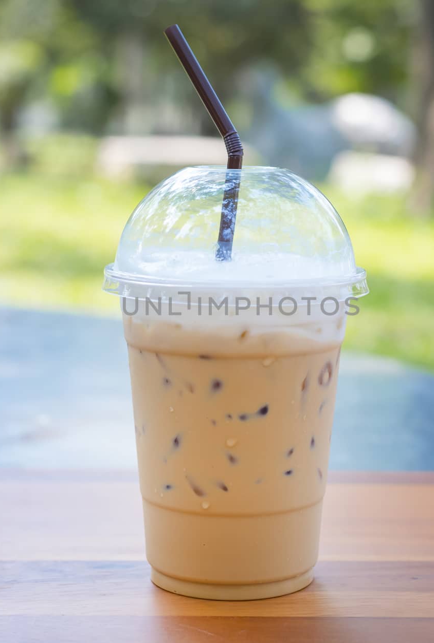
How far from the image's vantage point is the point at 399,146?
48.8 feet

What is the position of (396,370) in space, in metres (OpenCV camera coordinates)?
(0.39, 0.11, 2.07)

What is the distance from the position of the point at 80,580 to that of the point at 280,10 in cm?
1516

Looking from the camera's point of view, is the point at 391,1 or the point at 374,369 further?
the point at 391,1

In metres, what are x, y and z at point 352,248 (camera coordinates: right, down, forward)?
(0.14, -0.08, 0.98)

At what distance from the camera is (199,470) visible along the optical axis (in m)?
0.91

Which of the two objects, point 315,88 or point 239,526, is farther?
point 315,88

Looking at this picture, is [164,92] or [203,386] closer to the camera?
[203,386]

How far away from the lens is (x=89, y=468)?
4.11ft

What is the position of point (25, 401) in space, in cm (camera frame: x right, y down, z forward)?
(-35, 15, 176)

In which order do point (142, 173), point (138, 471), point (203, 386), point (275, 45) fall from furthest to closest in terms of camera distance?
point (275, 45)
point (142, 173)
point (138, 471)
point (203, 386)

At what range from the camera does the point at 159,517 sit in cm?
95

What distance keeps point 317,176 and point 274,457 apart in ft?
35.4

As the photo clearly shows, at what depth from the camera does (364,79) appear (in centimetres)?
1519

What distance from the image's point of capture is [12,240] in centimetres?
635

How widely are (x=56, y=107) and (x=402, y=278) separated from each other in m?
14.3

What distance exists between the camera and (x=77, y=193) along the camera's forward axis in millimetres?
8847

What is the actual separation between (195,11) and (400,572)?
13.7 metres

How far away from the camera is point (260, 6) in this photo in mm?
14501

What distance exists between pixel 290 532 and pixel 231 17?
13981 mm

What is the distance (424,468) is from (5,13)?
50.2 feet

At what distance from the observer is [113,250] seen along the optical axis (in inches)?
236

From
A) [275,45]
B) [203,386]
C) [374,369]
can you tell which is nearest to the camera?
[203,386]
